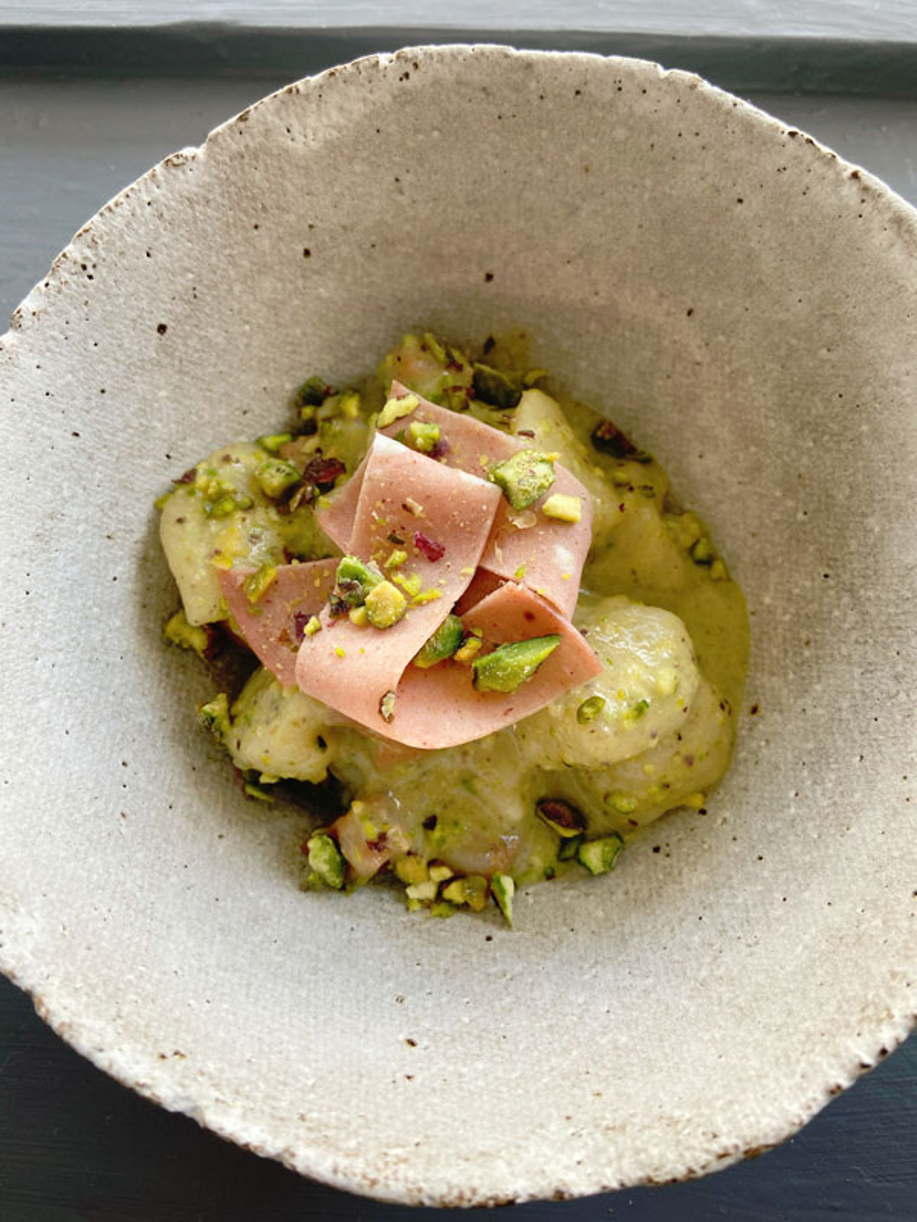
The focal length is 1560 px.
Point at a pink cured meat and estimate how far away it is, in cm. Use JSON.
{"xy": [451, 683], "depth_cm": 25.1}
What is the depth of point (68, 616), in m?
0.26
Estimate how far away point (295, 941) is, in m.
0.26
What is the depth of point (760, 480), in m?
0.27
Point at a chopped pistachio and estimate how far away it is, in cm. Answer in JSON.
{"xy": [512, 663], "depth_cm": 24.4}
